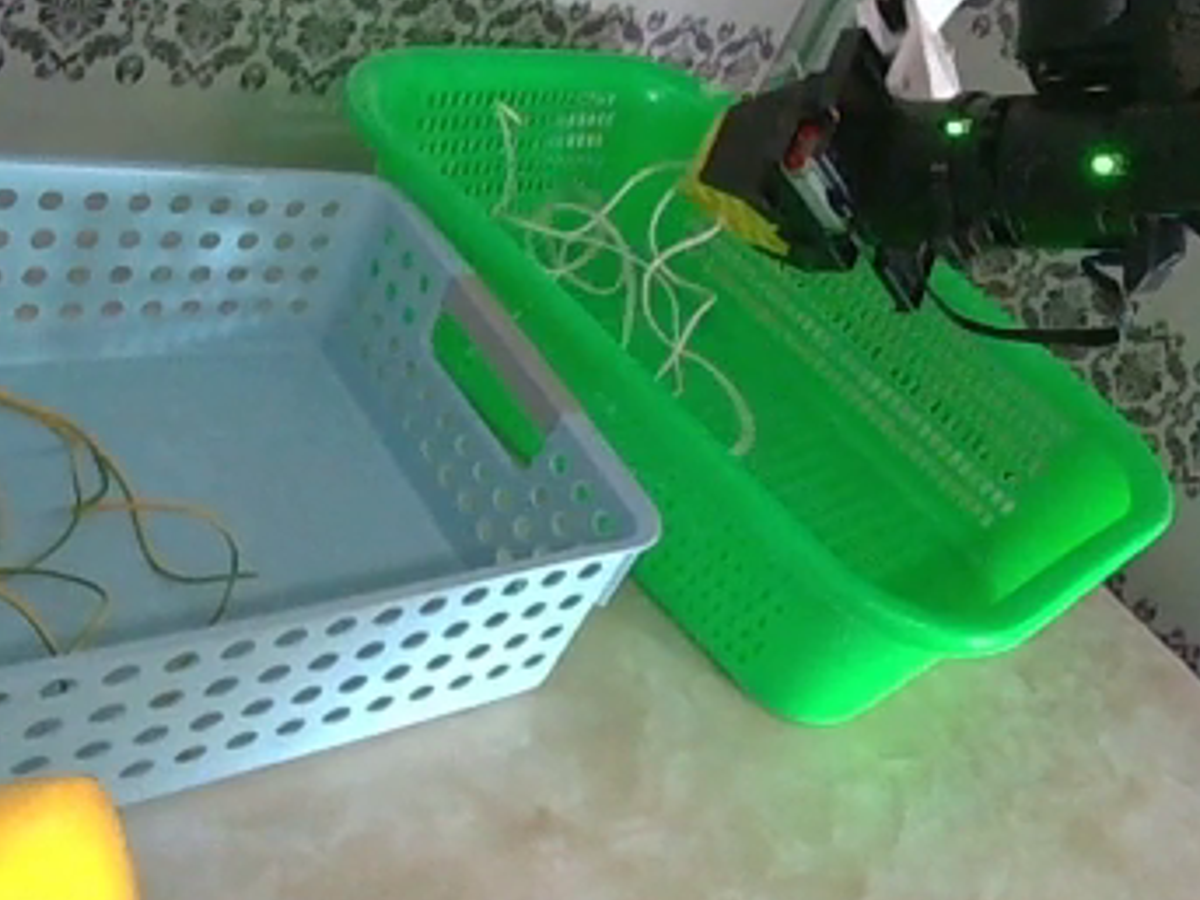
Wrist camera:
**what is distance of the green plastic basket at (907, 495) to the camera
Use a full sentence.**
The depth of the green plastic basket at (907, 495) is 700 millimetres.

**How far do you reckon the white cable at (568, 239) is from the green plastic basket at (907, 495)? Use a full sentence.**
In the real scene, the white cable at (568, 239) and the green plastic basket at (907, 495) are separated by 224 millimetres, point to point.

